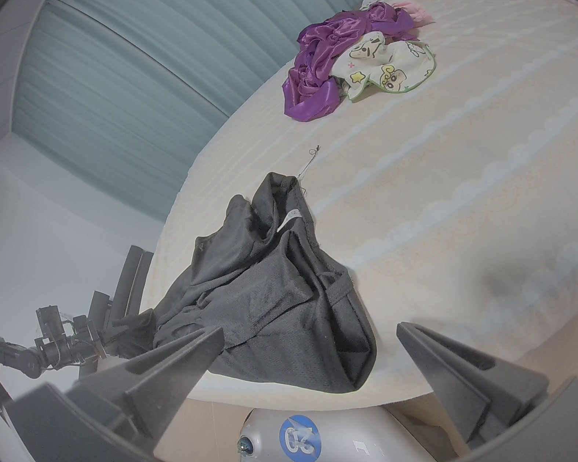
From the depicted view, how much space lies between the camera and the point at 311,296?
13.2 centimetres

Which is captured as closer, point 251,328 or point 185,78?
point 251,328

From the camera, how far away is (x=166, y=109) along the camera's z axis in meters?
1.306

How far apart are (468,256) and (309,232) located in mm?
131

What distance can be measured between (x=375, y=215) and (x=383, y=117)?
0.441 ft

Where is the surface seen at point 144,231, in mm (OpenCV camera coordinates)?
(-1760, 1, 2009)

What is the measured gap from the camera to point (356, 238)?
0.490ft

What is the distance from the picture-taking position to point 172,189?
1.932m

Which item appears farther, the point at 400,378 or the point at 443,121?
the point at 443,121

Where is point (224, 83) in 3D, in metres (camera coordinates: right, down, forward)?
(-0.528, -1.149, 1.236)

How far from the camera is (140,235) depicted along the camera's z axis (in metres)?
1.958

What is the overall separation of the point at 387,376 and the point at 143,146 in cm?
222.2

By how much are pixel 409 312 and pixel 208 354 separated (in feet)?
0.379

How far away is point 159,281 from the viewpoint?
55.3cm

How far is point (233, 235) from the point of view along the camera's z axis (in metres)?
0.262

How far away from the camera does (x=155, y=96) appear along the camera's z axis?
47.16 inches

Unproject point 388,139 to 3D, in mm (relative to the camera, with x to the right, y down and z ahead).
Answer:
(101, -96, 170)

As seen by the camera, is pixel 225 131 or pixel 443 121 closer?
pixel 443 121

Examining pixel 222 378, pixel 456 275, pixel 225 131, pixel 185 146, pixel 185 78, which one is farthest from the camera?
pixel 185 146

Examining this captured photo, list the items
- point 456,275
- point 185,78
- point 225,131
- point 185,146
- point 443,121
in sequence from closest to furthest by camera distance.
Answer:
point 456,275, point 443,121, point 225,131, point 185,78, point 185,146

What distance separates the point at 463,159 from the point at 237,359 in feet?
0.863

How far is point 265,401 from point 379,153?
0.902 ft

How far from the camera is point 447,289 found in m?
0.088
